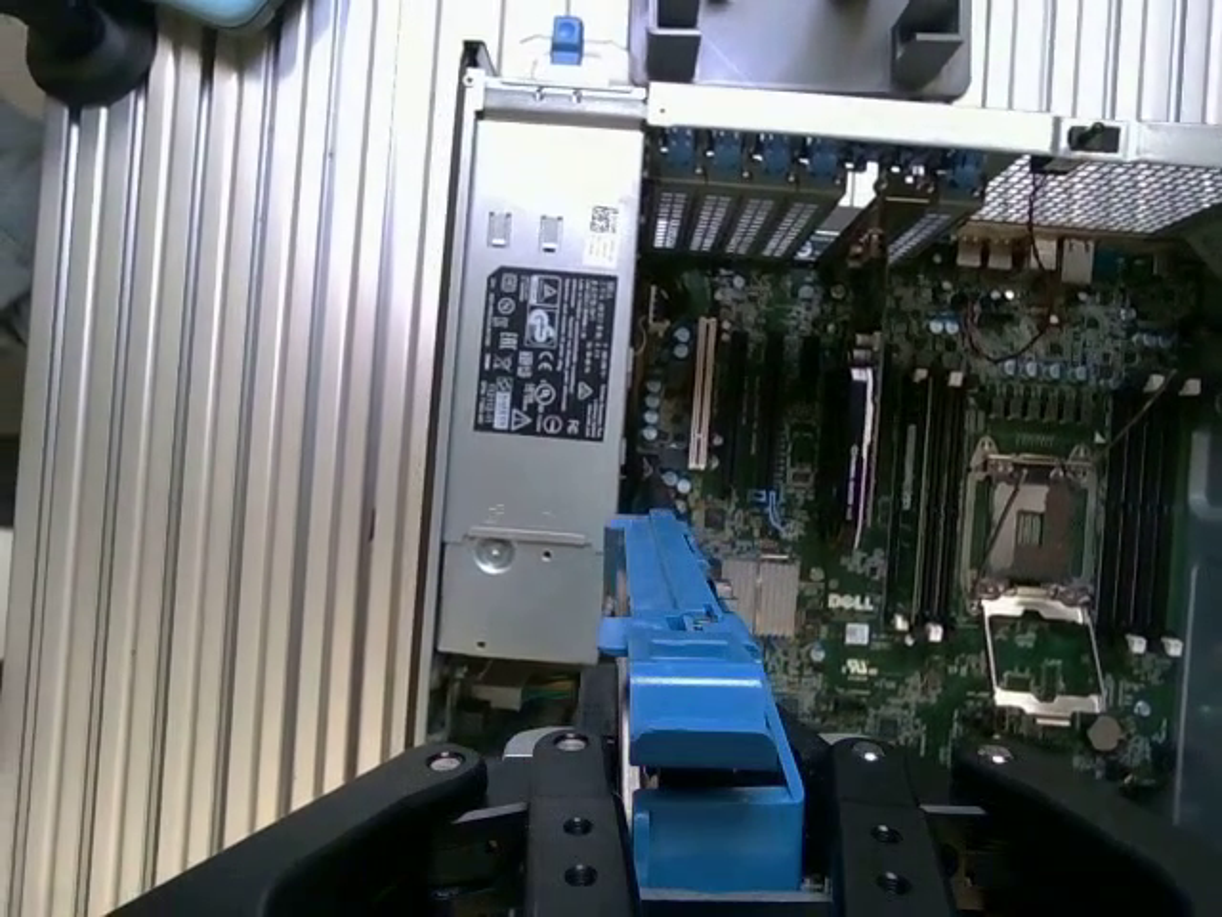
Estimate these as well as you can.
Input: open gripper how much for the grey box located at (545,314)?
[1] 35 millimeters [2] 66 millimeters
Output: [2] 66 millimeters
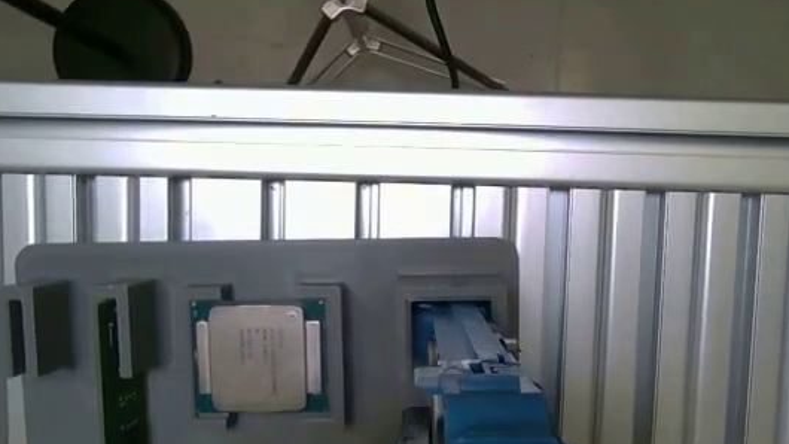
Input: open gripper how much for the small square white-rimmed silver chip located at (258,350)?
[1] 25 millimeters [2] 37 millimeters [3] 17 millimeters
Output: [2] 37 millimeters
